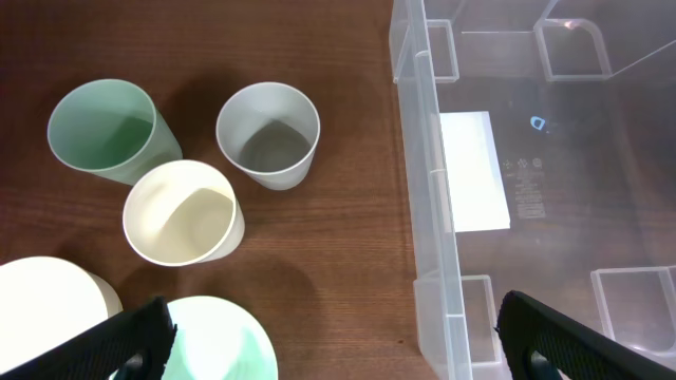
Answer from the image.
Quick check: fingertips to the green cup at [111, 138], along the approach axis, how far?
225 mm

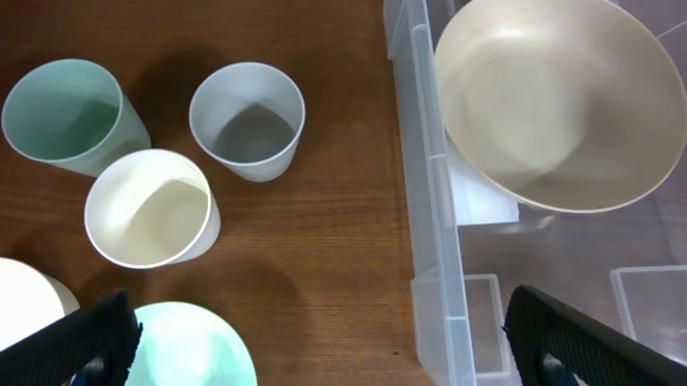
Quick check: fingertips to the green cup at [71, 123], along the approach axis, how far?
223 mm

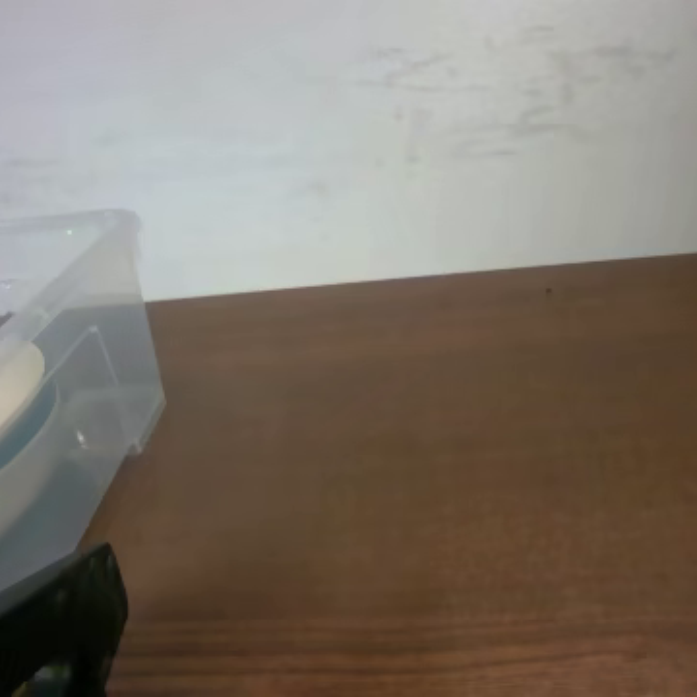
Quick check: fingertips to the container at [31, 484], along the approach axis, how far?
169 mm

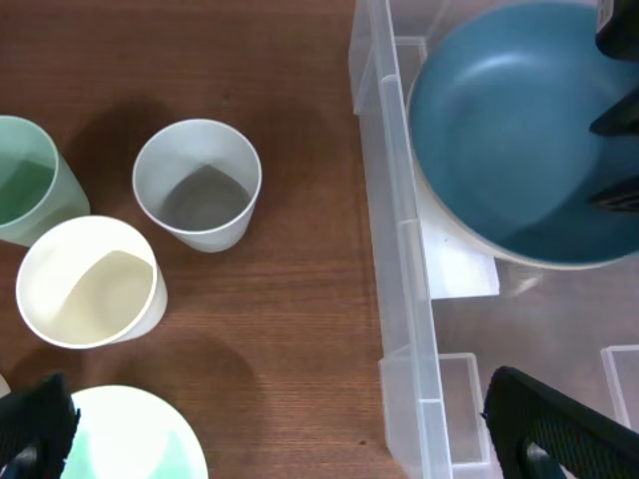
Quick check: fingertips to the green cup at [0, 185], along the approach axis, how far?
223 mm

